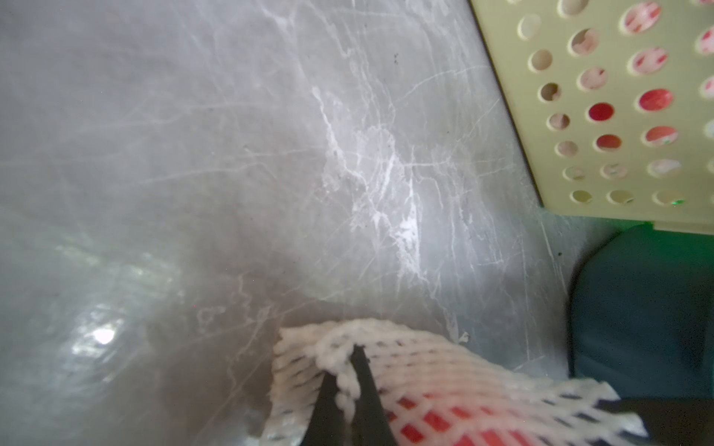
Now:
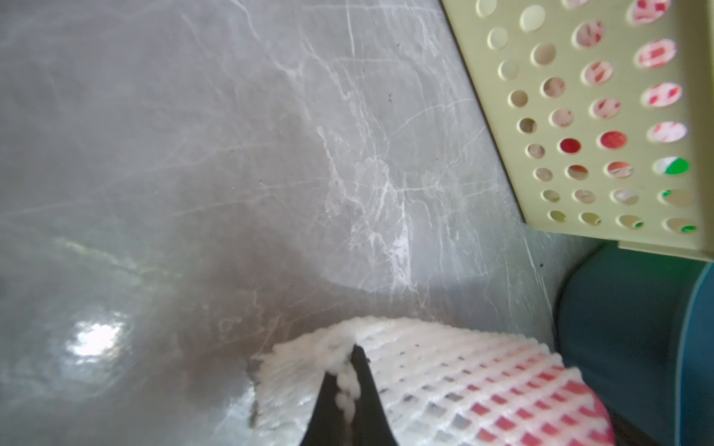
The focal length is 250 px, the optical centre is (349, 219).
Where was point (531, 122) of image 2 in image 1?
[555, 87]
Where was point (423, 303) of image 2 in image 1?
[434, 293]
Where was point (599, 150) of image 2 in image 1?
[637, 114]
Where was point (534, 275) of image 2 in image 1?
[552, 265]
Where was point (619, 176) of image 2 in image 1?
[660, 144]
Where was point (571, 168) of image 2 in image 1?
[601, 139]
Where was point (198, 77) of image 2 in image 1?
[168, 18]
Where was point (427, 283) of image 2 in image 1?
[438, 270]
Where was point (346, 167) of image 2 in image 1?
[346, 135]
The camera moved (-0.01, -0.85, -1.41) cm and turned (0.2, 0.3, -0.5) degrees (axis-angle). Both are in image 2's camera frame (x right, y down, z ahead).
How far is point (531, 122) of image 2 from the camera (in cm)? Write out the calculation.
In image 1: (555, 87)
Lens distortion: small, but non-square pixels can throw off triangulation
Estimated depth ≈ 13.5 cm
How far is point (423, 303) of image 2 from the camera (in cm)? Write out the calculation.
In image 1: (434, 293)
Lens distortion: small
With the camera's turn undone = (434, 293) rotated by (-0.2, -0.3, 0.5) degrees = (432, 295)
Disparity in x = 432 − 423 = 9 px, too small to triangulate
Estimated depth ≈ 13.8 cm
